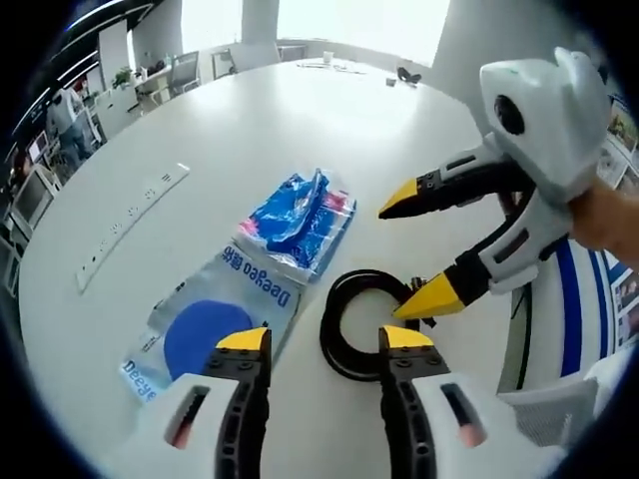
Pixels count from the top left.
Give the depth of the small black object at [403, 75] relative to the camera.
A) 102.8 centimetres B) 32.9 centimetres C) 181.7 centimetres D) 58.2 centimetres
A
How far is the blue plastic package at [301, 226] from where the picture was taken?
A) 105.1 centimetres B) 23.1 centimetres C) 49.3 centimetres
B
